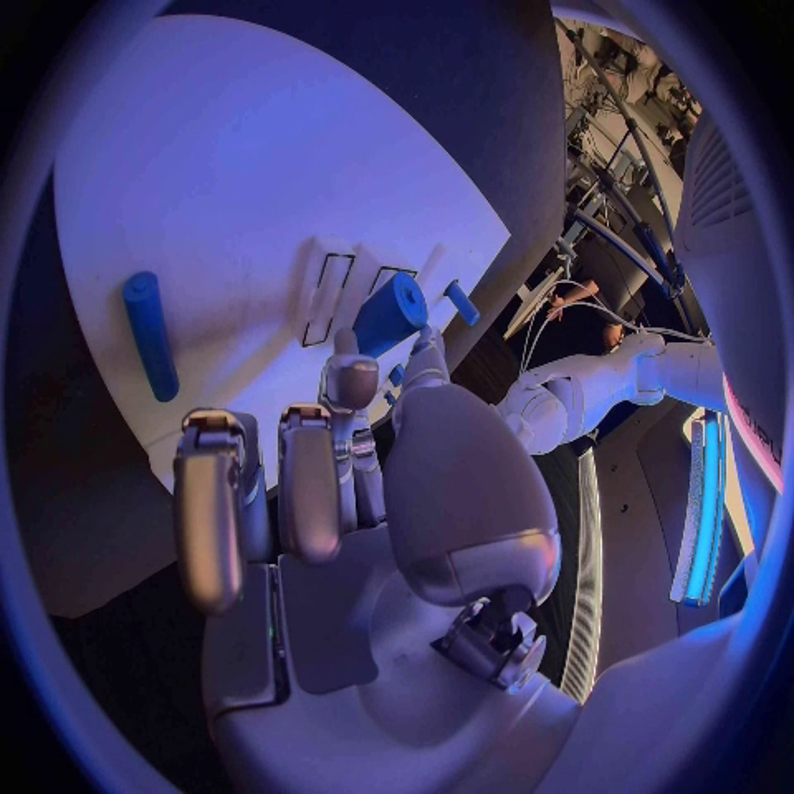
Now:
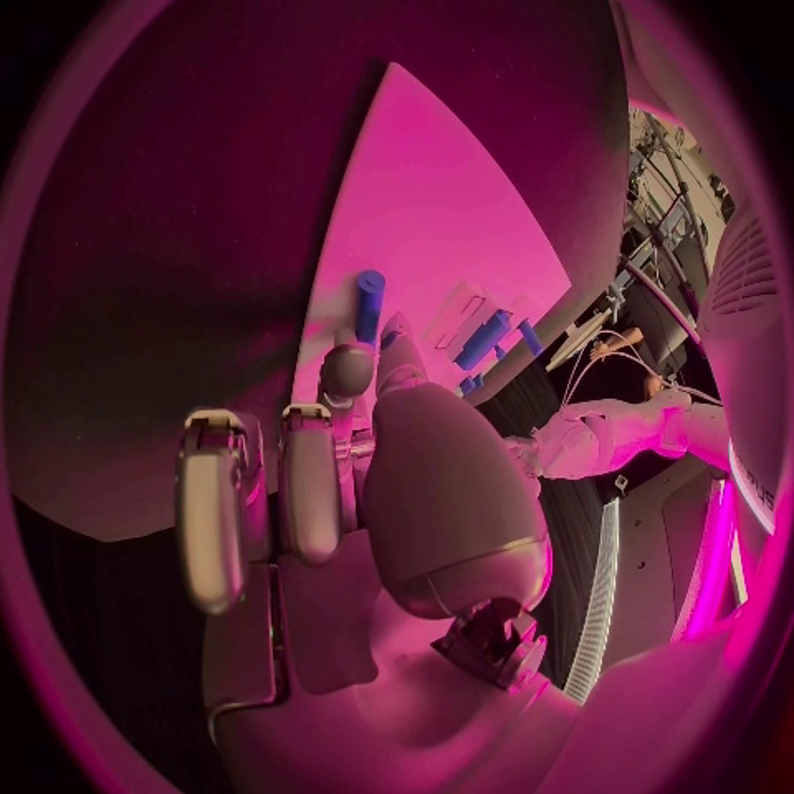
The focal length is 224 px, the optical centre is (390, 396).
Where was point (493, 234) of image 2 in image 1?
[342, 152]
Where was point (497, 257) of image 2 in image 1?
[366, 190]
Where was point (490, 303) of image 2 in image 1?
[370, 261]
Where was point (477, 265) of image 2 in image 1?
[331, 208]
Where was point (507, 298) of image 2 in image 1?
[414, 255]
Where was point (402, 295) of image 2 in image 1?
[211, 286]
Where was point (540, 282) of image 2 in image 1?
[463, 228]
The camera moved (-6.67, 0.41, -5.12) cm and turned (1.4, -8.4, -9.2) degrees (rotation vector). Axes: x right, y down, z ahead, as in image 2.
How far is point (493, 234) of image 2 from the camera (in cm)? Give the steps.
Same point in image 1: (342, 152)
Lens distortion: too large to triangulate
Depth ≈ 12.9 cm
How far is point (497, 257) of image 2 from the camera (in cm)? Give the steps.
Same point in image 1: (366, 190)
Lens distortion: too large to triangulate
Depth ≈ 15.0 cm
